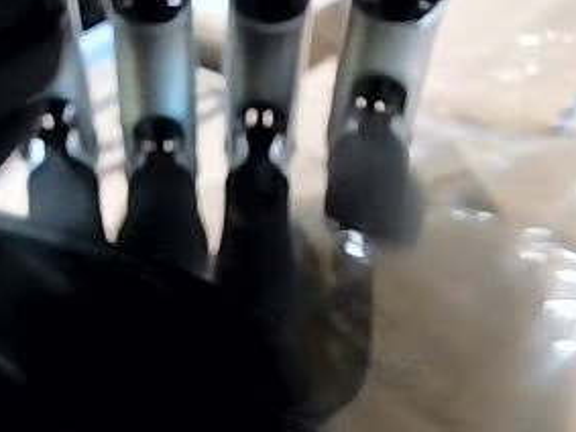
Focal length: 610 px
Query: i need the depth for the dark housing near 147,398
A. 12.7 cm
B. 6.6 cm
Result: A.
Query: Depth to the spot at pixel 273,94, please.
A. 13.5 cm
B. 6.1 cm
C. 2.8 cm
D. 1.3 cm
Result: A.
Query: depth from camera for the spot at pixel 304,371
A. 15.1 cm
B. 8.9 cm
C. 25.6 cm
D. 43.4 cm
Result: A.
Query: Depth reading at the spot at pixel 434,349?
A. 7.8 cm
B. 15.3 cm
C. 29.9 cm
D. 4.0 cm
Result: B.
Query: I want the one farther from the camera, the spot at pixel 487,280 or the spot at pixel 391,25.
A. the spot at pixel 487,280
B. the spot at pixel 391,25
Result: A.
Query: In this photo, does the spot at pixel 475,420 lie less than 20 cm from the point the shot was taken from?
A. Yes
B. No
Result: A.
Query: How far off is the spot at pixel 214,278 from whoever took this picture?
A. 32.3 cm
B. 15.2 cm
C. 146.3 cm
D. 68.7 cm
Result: B.
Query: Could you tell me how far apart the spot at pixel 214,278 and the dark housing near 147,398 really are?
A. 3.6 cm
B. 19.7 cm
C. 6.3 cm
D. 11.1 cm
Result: A.
